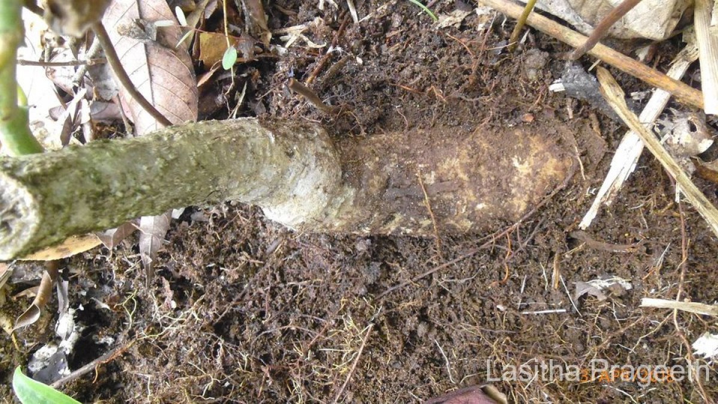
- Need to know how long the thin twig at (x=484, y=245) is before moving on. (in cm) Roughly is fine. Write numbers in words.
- fourteen centimetres
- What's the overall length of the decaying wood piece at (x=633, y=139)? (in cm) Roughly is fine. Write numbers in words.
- twelve centimetres
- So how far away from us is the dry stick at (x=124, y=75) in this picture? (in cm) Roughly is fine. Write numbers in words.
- thirty centimetres
